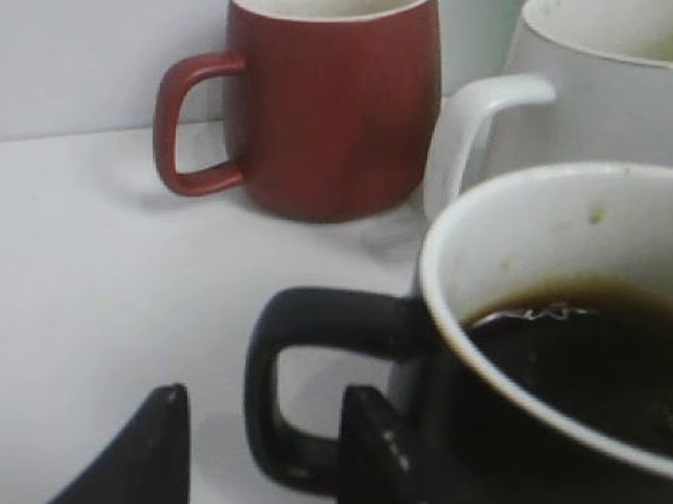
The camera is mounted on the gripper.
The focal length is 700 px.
**Are the gripper and the black cup at 567,401 aligned to within 40 mm? (Y/N)**
N.

**From the tips of the fingers, how far forward along the approach axis is the black cup at 567,401? Tell me briefly.**
Roughly 27 mm ahead of the tips.

